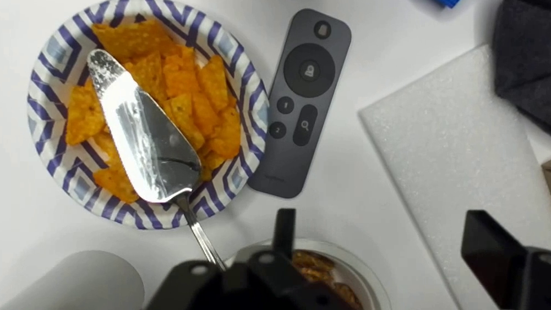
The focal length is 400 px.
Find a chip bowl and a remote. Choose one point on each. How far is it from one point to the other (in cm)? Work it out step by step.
Chip bowl: pixel (48, 107), depth ~ 25.8 cm
Remote: pixel (299, 103), depth ~ 30.8 cm
Gap in the image plane ~ 16.0 cm
Depth gap = 30.8 - 25.8 = 5.0 cm
Straight-line distance = sqrt(gap in the image plane**2 + depth gap**2) = sqrt(16.0**2 + 5.0**2) = 16.8 cm
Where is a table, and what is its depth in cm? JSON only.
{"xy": [401, 39], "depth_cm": 31.3}
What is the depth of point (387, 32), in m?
0.311
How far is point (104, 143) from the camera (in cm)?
28.1
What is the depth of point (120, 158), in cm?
27.4
